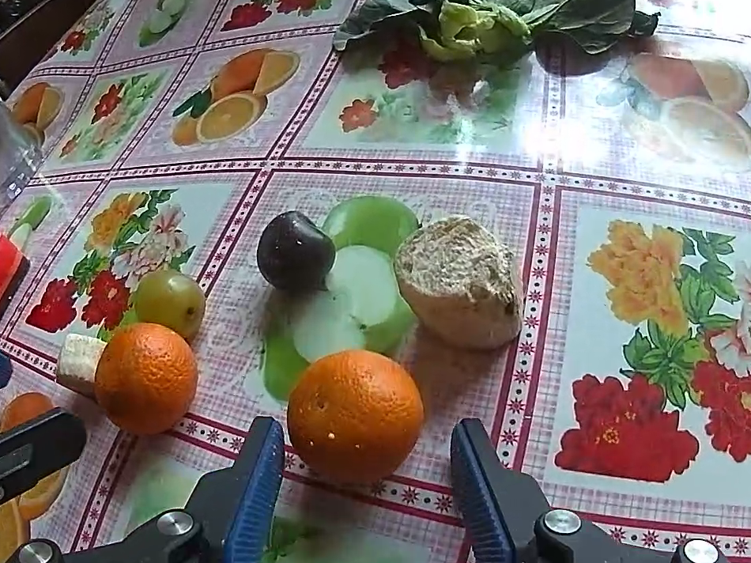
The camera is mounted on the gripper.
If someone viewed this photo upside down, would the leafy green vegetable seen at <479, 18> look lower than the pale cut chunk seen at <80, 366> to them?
Yes.

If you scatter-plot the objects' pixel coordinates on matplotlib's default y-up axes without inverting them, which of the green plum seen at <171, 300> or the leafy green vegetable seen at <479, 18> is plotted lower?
The leafy green vegetable.

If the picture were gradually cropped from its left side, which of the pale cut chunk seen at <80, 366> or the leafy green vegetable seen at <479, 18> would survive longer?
The leafy green vegetable.

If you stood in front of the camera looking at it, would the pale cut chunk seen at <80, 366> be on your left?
No.

